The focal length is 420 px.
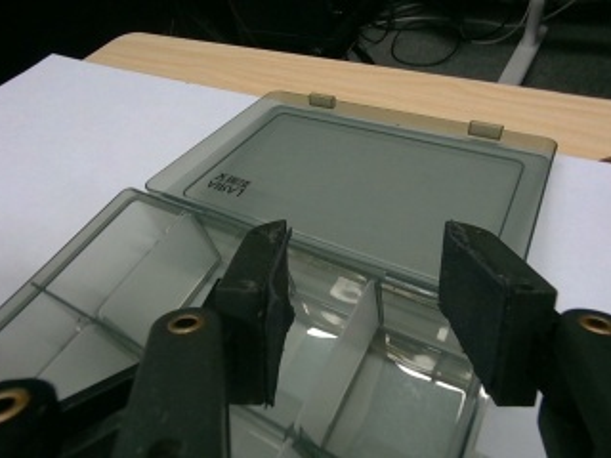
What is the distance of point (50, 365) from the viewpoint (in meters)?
0.162

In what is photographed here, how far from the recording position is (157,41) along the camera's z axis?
0.489m

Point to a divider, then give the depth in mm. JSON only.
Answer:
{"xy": [346, 367], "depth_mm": 163}

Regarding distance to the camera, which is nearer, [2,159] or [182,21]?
[2,159]

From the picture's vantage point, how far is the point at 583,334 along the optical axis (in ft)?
0.202

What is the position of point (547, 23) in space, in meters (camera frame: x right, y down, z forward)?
(0.892, -0.759, 1.471)

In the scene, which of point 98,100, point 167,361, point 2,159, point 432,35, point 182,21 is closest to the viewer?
point 167,361

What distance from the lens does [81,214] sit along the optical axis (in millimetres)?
284

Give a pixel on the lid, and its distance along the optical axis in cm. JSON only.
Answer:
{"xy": [375, 187], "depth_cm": 24.2}

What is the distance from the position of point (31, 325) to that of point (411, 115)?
0.242 meters

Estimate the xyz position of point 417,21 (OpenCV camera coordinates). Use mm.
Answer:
(456, -845, 1660)

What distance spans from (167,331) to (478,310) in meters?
0.057

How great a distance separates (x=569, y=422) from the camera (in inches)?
2.38

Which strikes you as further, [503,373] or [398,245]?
[398,245]

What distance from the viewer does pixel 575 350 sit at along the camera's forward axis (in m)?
0.059

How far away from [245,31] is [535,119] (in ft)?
4.796

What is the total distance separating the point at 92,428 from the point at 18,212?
28.7 cm

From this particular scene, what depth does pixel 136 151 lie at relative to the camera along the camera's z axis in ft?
1.043

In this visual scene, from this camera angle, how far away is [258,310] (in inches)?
2.97
